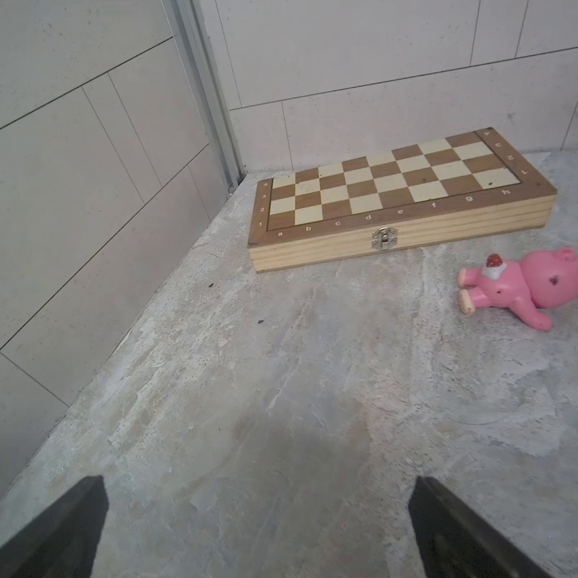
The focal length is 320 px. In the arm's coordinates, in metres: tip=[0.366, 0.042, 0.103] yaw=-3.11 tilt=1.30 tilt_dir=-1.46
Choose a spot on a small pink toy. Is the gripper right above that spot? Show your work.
Small pink toy: at (544, 282)
Spot straight below the gripper: (305, 568)
Offset right in the image ≈ 0.163 m
Offset up in the image ≈ 0.116 m
Image right, in the arm's axes = (cos(yaw), sin(yaw)) = (cos(-3.11), sin(-3.11)) = (-1.000, -0.032)
Image up, in the arm's axes = (-sin(yaw), cos(yaw)) = (0.032, -1.000)
Move = offset right * image right + offset up * image up = 0.163 * (-1.000, -0.032) + 0.116 * (0.032, -1.000) = (-0.159, -0.121) m
New position = tip + move = (0.366, 0.042) + (-0.159, -0.121) = (0.207, -0.079) m
Distance to move = sqrt((-0.159)^2 + (-0.121)^2) = 0.200 m
Lined up (within 0.02 m)? 0.200 >= 0.02, so no
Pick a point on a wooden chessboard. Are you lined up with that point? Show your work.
Wooden chessboard: at (453, 187)
Spot straight below the gripper: (305, 568)
Offset right in the image ≈ 0.159 m
Offset up in the image ≈ 0.228 m
Image right, in the arm's axes = (cos(yaw), sin(yaw)) = (cos(-3.11), sin(-3.11)) = (-1.000, -0.032)
Image up, in the arm's axes = (-sin(yaw), cos(yaw)) = (0.032, -1.000)
Move = offset right * image right + offset up * image up = 0.159 * (-1.000, -0.032) + 0.228 * (0.032, -1.000) = (-0.152, -0.233) m
New position = tip + move = (0.366, 0.042) + (-0.152, -0.233) = (0.214, -0.191) m
Distance to move = sqrt((-0.152)^2 + (-0.233)^2) = 0.278 m
Lined up (within 0.02 m)? 0.278 >= 0.02, so no
